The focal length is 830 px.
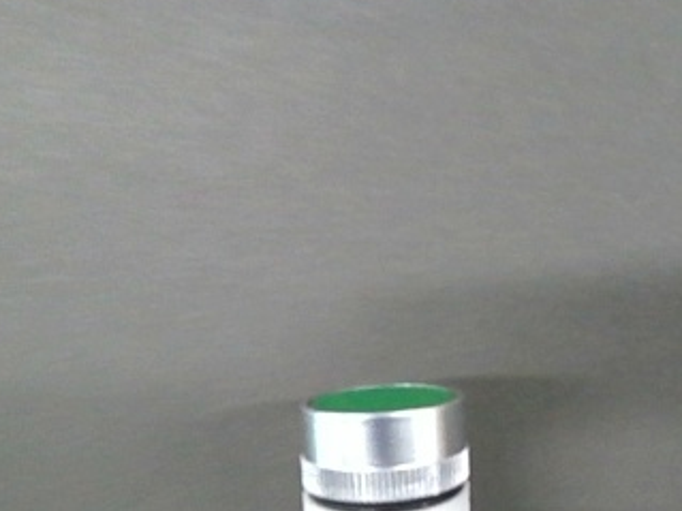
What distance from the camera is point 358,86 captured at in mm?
174

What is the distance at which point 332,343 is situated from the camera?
0.179 metres

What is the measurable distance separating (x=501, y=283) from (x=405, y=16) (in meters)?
0.057

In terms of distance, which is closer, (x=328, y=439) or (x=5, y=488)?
(x=328, y=439)

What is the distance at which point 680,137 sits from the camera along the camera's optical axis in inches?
6.47

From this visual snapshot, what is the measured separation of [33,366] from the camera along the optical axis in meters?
0.189

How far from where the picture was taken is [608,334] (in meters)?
0.169

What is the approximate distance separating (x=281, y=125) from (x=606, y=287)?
75 millimetres

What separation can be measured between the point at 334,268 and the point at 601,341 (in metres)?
0.059

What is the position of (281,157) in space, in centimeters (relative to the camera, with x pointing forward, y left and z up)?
(17.8, 1.2, 2.0)

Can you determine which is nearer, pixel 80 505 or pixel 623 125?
pixel 623 125

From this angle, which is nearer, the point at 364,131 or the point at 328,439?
the point at 328,439

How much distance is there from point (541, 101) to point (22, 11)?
107 mm

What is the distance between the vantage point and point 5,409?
19.1 cm

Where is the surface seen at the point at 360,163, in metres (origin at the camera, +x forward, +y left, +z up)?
(0.175, -0.004, 0.019)

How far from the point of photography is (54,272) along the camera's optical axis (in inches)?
7.36

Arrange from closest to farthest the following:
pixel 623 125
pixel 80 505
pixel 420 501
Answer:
pixel 420 501 → pixel 623 125 → pixel 80 505

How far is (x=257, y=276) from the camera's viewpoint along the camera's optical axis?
0.591 feet

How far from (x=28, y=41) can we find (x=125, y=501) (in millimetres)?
99

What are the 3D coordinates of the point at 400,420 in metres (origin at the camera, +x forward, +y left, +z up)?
(0.131, -0.010, -0.026)

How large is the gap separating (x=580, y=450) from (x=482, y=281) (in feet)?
0.140

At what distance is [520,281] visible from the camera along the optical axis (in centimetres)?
17.1

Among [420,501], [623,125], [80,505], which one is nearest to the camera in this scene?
[420,501]
